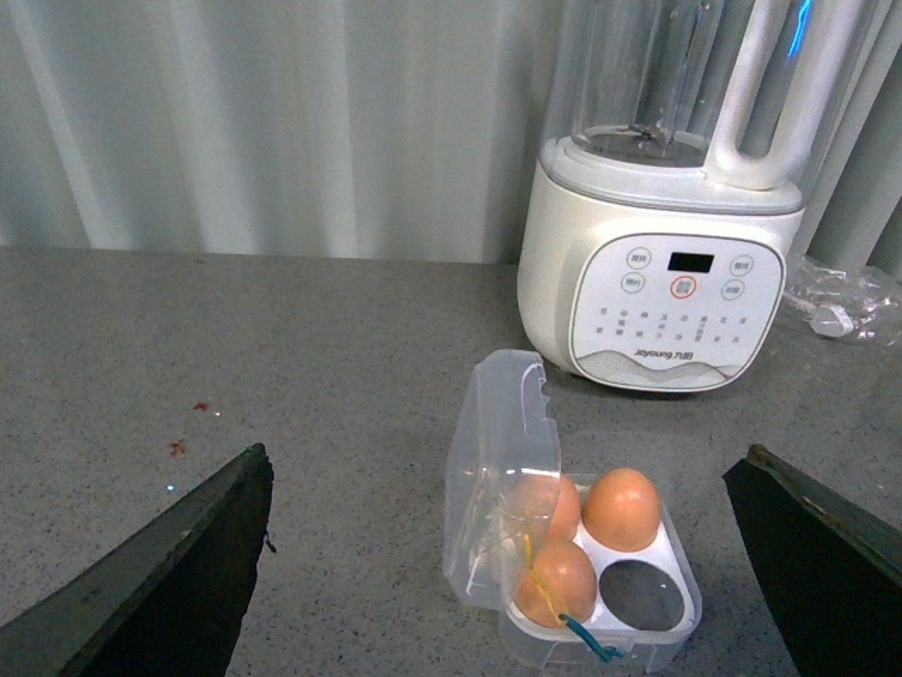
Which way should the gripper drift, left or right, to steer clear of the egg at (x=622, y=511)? left
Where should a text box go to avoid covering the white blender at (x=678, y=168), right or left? left
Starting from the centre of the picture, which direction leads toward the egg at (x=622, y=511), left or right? right
